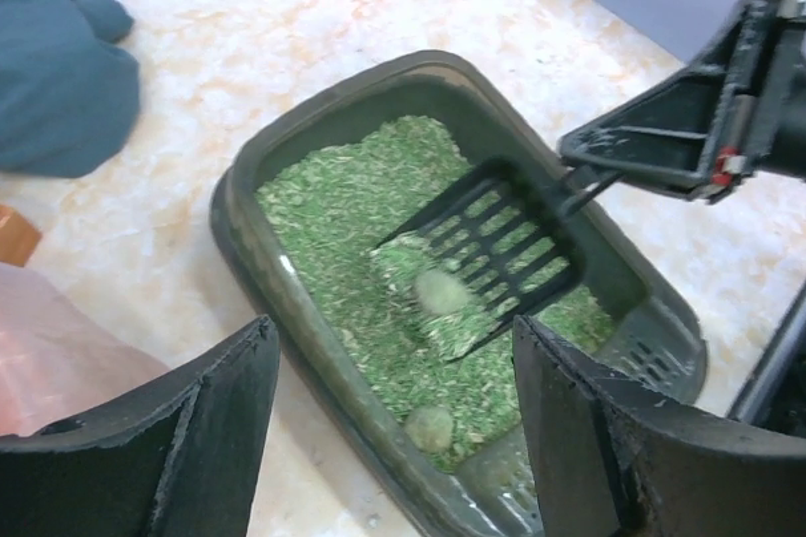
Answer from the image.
The blue-grey cloth at pixel (49, 91) lies to the gripper's left.
The gripper's remaining advance to be level with the blue-grey cloth at pixel (49, 91) is two hundred eighty-one millimetres.
The distance from the camera to the litter box at pixel (475, 512) is three hundred six millimetres.
With respect to the gripper tips, the lateral displacement of the litter box at pixel (475, 512) is forty-eight millimetres right.
